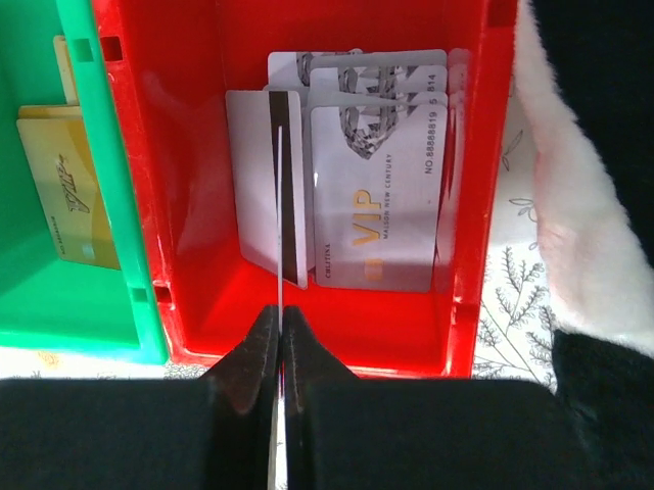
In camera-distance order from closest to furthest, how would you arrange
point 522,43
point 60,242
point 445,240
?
point 522,43 < point 445,240 < point 60,242

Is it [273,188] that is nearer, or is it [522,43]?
[522,43]

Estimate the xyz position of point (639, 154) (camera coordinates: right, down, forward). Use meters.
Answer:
(0.066, -0.019, 0.099)

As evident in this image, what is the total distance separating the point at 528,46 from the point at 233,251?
0.158m

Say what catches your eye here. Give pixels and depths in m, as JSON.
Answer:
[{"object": "red tray", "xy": [202, 296], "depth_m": 0.190}, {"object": "thin pale card", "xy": [279, 225], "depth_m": 0.204}]

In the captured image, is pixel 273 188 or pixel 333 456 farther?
pixel 273 188

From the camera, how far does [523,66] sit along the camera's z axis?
0.369ft

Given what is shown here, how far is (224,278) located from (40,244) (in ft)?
0.395

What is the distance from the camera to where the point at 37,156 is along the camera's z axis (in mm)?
225

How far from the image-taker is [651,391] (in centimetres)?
13.9

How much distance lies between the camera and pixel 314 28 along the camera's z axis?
7.47 inches

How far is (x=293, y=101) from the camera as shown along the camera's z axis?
18.2 cm

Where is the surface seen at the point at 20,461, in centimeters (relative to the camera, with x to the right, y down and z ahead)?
(-2.1, 1.5, 2.8)

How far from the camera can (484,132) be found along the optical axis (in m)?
0.126

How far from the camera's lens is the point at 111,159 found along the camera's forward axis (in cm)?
14.6

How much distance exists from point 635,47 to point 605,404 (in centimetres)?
11.5

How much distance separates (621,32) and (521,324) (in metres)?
0.173

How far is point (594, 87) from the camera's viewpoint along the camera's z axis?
0.098 meters
